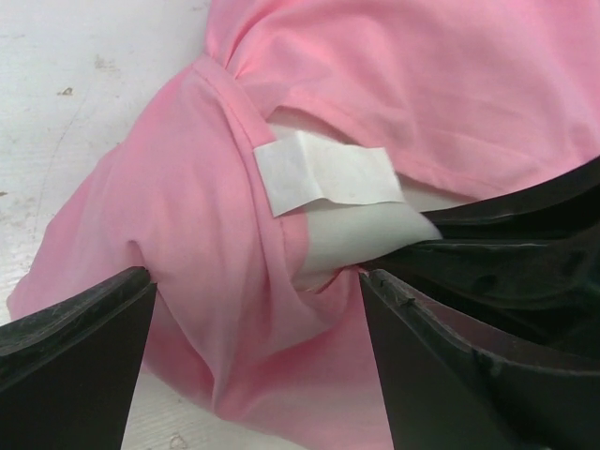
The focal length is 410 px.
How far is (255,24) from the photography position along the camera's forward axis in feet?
0.64

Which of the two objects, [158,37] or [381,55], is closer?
[381,55]

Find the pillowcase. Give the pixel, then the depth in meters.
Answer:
(186,216), 0.149 meters

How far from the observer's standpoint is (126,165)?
162mm

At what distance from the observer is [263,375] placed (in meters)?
0.19

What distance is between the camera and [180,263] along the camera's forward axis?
14.6cm

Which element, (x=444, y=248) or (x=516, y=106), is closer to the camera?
(x=444, y=248)

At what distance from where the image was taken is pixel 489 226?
0.500ft

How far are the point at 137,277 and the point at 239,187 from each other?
50mm

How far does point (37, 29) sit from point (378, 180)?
29.5cm

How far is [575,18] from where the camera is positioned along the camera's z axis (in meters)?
0.24

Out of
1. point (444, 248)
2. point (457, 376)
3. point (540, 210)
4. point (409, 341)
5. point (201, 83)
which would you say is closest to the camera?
point (457, 376)

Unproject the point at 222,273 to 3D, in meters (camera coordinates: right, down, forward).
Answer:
(-0.029, 0.018, 0.151)

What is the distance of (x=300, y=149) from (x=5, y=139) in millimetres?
242

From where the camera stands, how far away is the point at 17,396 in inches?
2.67

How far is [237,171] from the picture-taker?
0.16 m

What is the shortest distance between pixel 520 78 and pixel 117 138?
26.8 cm

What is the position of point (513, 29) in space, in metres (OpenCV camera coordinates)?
(0.100, -0.092, 0.197)
